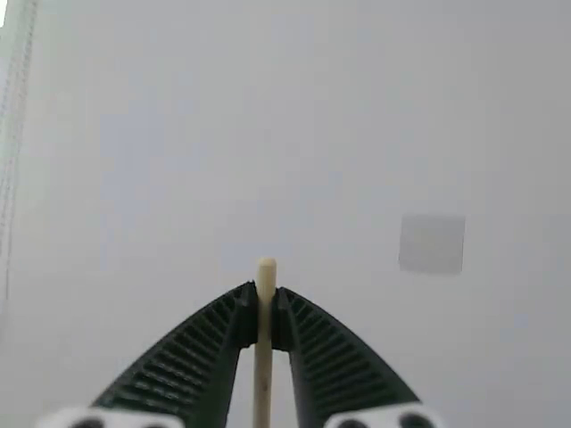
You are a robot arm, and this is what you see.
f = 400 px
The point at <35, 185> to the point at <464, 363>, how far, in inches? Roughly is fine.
20 in
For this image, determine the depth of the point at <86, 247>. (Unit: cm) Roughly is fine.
47 cm
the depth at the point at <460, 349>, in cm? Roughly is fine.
37 cm
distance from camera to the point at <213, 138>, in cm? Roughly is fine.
44 cm
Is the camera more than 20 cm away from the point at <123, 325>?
yes
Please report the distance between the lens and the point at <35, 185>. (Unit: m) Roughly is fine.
0.48 m
